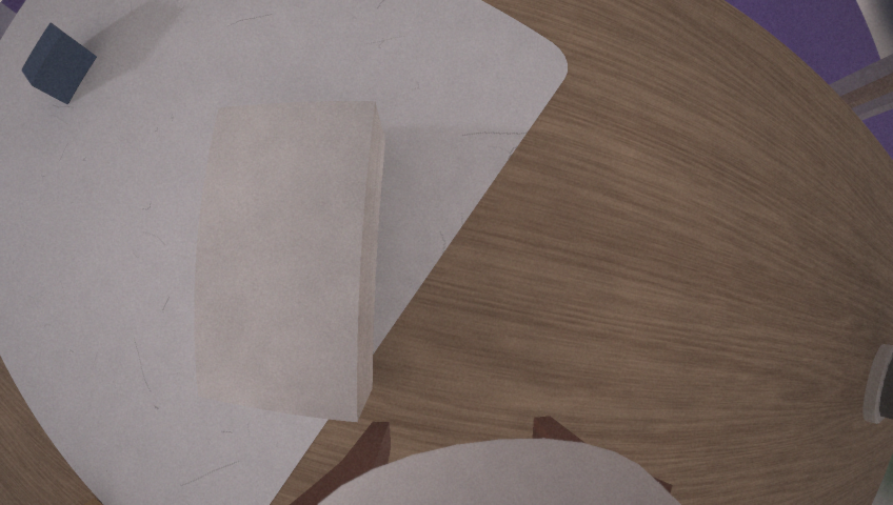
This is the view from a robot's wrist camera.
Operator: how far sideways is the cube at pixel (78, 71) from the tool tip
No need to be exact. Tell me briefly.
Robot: Maybe 269 mm left.
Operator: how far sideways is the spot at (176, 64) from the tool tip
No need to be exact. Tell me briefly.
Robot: Maybe 166 mm left.
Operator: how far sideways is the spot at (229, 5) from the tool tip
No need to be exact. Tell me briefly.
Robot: Maybe 138 mm left.
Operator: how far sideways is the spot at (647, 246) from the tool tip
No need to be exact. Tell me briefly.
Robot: Maybe 96 mm right.
